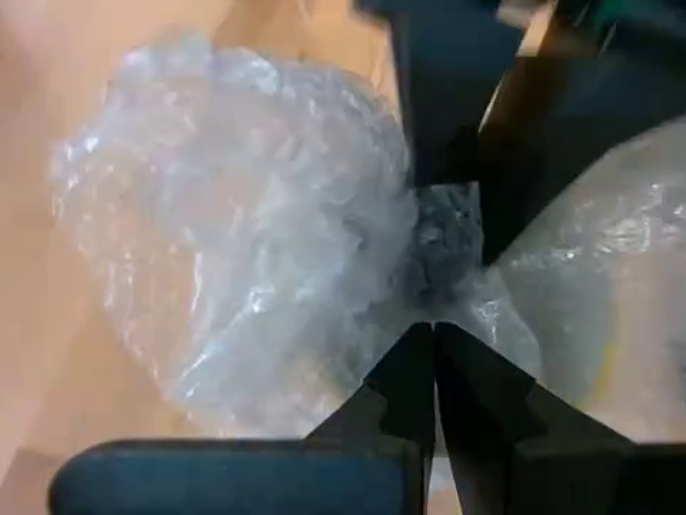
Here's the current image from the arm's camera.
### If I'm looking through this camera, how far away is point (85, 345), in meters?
0.197 m

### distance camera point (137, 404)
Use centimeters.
19.0 cm

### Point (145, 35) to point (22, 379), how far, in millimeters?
195 mm

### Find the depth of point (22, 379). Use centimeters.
18.9 cm

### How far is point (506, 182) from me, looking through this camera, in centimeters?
11.2 cm

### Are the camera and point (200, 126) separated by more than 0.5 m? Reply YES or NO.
NO

